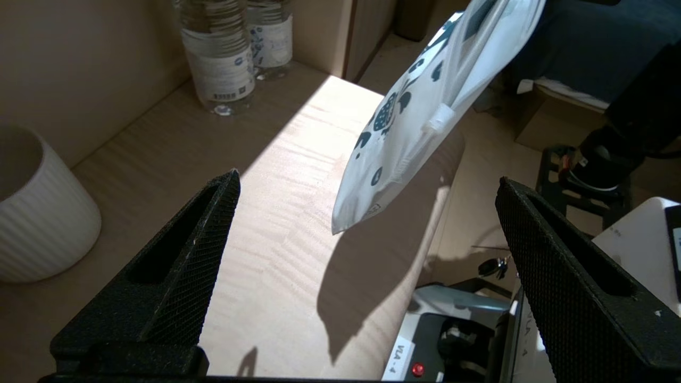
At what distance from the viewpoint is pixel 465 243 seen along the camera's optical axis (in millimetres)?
1261

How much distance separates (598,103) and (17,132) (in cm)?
159.7

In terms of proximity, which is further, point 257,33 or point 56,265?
point 257,33

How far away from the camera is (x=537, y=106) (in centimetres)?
146.9

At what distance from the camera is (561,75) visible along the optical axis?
1266 millimetres

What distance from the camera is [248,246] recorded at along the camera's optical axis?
32.0 cm

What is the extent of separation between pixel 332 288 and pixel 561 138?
156.8 centimetres

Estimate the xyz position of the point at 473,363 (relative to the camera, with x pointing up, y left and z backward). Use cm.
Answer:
(-39.7, -31.8, -83.0)

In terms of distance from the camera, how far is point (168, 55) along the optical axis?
393 mm

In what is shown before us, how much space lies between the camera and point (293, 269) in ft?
1.024

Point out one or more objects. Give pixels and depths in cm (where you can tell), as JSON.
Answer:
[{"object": "bag", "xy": [421, 123]}, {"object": "tabletop", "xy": [276, 224], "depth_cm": 33.7}]

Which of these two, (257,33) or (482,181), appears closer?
(257,33)

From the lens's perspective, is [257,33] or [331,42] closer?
[257,33]

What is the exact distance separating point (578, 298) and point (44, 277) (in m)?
0.357

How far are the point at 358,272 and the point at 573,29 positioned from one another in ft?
4.106

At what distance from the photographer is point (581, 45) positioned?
115.6 cm

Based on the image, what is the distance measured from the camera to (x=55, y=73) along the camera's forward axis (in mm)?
287

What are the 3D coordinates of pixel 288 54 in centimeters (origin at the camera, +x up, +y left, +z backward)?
(18.6, 6.9, -44.3)
